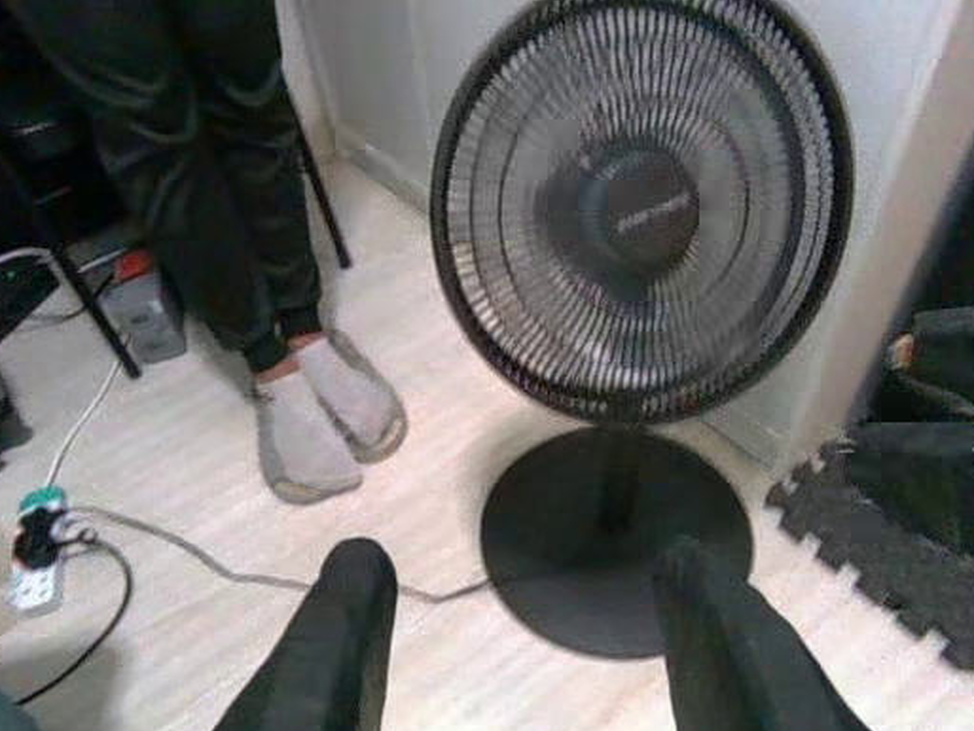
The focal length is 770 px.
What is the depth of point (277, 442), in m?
1.016
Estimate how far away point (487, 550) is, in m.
0.916
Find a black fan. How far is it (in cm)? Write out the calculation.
Position in the image: (643, 182)
Edges: (465, 327), (804, 327)
Span in pixels = 804 - 465 = 339 px
Real span ≈ 26.7 cm
Distance = focal length × real span / span in pixels = 770 × 26.7 / 339 = 60.6 cm
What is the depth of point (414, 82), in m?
1.113
